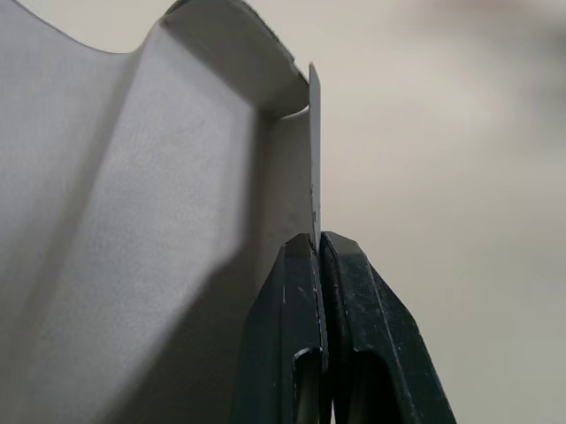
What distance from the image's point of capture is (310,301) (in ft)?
0.212

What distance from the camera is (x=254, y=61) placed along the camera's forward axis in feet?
0.423

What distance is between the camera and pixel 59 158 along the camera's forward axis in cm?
9.4

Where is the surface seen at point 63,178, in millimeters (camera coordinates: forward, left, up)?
(91, 58, 9)

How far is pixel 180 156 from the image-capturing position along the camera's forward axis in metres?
0.109

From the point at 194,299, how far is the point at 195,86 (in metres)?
0.078

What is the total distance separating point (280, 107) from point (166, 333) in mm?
95

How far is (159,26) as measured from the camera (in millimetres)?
125

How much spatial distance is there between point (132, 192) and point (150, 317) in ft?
0.111

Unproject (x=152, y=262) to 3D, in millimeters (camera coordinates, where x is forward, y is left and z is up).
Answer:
(87, 33, -12)

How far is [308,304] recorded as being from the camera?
0.064 meters

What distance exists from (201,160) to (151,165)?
18 millimetres

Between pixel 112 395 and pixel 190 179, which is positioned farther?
pixel 190 179

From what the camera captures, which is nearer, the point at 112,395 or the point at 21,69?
the point at 112,395

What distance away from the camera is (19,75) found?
10.0cm

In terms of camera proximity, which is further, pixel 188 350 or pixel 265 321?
pixel 188 350

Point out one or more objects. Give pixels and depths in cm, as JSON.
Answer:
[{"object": "case wall", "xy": [160, 222], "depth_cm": 9.4}]

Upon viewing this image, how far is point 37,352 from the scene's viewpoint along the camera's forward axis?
0.221 feet
